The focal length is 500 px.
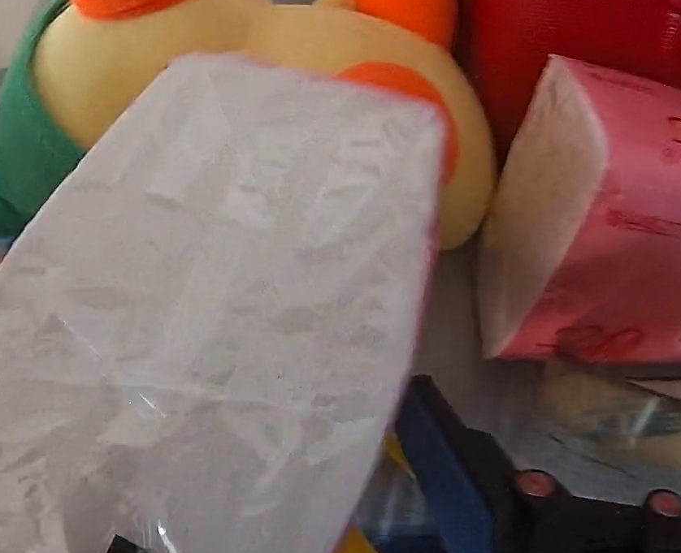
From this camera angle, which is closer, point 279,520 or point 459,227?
point 279,520

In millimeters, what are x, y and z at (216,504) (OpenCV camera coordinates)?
(-16, 32, 64)

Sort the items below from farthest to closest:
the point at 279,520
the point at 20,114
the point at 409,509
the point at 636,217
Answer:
the point at 409,509 > the point at 20,114 > the point at 636,217 > the point at 279,520

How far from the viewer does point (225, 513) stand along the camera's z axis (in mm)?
64

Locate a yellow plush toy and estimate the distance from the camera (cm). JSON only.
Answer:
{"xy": [180, 32], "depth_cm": 12.2}

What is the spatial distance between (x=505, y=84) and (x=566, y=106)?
0.041 m

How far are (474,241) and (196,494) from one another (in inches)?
5.92

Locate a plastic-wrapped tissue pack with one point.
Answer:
[180, 341]

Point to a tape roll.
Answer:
(676, 406)

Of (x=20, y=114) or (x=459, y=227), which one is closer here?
(x=20, y=114)

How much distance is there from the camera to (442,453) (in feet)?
0.314

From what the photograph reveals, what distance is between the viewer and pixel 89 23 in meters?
0.117

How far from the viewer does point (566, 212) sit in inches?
4.30

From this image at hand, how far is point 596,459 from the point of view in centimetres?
15.3

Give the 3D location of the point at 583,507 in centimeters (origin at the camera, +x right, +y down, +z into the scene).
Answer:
(4.7, 4.2, 7.9)

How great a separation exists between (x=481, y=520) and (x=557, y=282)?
65 millimetres

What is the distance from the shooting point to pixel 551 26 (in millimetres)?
118

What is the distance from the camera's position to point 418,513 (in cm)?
14.4

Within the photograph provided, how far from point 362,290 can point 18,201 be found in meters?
0.123

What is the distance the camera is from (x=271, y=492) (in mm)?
66
